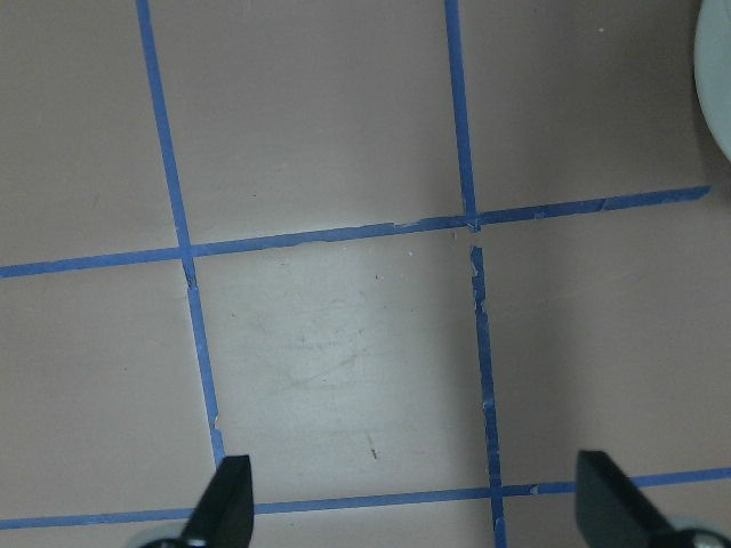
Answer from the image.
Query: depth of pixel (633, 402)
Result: ~0.45 m.
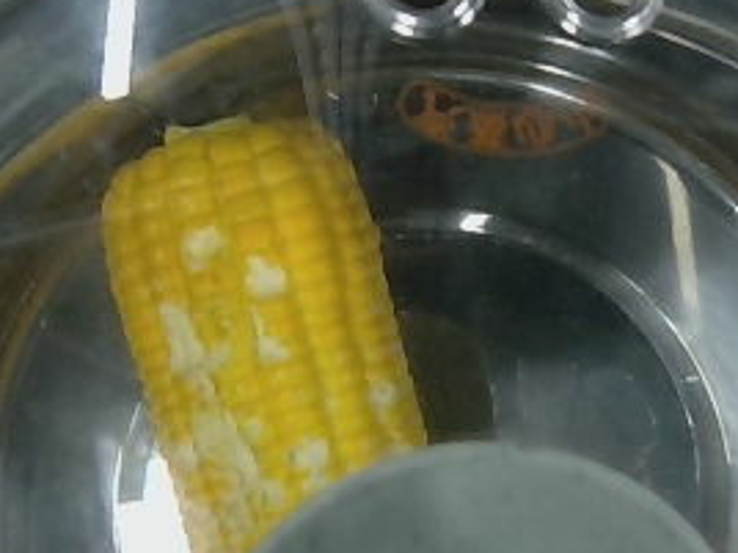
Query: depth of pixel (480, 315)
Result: ~0.28 m.
